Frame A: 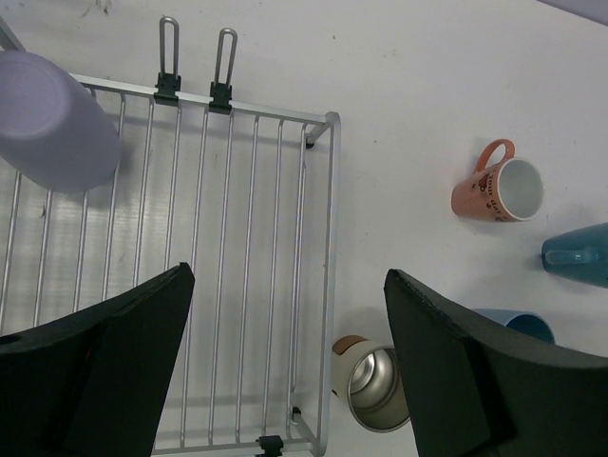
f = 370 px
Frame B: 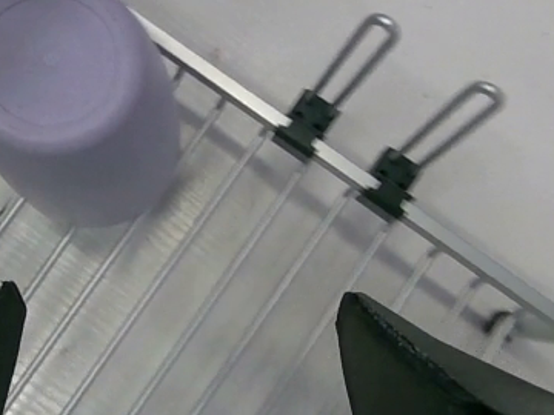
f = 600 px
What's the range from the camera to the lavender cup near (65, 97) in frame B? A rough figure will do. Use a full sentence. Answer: Relative to the camera, the lavender cup near (65, 97) in frame B sits at a depth of 0.16 metres.
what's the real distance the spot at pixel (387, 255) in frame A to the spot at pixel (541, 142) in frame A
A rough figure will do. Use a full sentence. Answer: The segment joining the spot at pixel (387, 255) in frame A and the spot at pixel (541, 142) in frame A has a length of 0.30 metres.
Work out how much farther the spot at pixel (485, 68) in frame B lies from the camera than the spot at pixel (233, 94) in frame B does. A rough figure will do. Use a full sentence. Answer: Seen from the camera, the spot at pixel (485, 68) in frame B lies further off than the spot at pixel (233, 94) in frame B by about 0.10 metres.
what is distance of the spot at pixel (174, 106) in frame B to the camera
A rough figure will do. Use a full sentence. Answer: The camera sees the spot at pixel (174, 106) in frame B at a depth of 0.22 metres.
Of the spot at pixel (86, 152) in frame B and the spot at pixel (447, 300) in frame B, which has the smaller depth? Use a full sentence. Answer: Between the spot at pixel (86, 152) in frame B and the spot at pixel (447, 300) in frame B, the one more in the foreground is the spot at pixel (86, 152) in frame B.
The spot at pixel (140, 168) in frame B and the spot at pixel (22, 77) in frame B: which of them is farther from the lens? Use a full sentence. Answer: From the camera's viewpoint, the farther of the spot at pixel (140, 168) in frame B and the spot at pixel (22, 77) in frame B is the spot at pixel (140, 168) in frame B.
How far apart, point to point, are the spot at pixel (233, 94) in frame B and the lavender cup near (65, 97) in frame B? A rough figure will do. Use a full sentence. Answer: distance from the spot at pixel (233, 94) in frame B to the lavender cup near (65, 97) in frame B is roughly 0.10 metres
